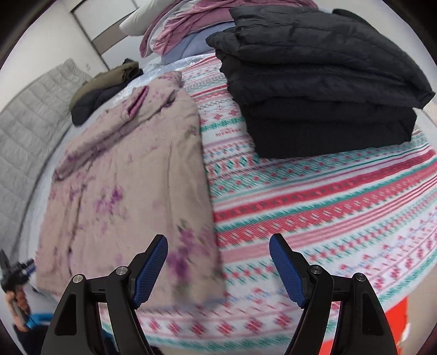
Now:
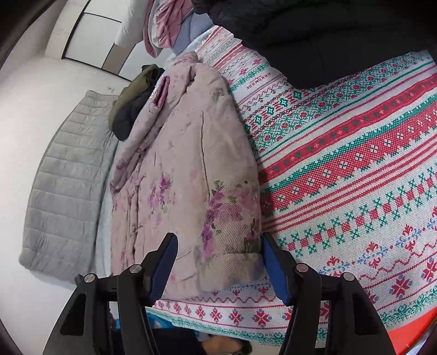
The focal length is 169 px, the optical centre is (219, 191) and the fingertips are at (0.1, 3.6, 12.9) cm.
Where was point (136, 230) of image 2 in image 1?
[74, 230]
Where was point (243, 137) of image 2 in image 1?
[205, 184]
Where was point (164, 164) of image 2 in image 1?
[120, 176]
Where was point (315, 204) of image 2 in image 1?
[248, 249]
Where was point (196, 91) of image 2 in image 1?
[171, 119]
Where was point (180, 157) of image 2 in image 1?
[139, 177]
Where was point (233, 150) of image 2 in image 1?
[196, 195]
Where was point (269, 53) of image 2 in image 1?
[251, 121]
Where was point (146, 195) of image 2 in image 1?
[92, 199]
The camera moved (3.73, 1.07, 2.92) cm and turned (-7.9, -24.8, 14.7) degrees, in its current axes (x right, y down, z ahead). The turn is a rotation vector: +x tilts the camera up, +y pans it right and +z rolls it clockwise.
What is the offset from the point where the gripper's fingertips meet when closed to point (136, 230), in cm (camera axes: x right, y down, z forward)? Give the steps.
Same point in image 1: (74, 230)
Lens distortion: too large to triangulate
Depth ≈ 31.8 cm
Right of the camera ≈ -17.5 cm
Down from the camera ≈ 8.2 cm
From the fingertips = (right, down, depth) - fingertips = (-17.5, 8.2, 31.8) - (0.1, 3.6, 12.9) = (-17.6, 4.6, 18.9) cm
Between the fingers? no
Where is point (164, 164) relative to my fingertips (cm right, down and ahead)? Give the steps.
Same point in image 1: (120, 176)
Lens distortion: too large to triangulate
Depth ≈ 28.5 cm
Right of the camera ≈ -9.7 cm
Down from the camera ≈ -4.7 cm
From the fingertips = (right, down, depth) - fingertips = (-9.7, -4.7, 28.5) - (0.1, 3.6, 12.9) = (-9.8, -8.3, 15.6) cm
Between the fingers? no
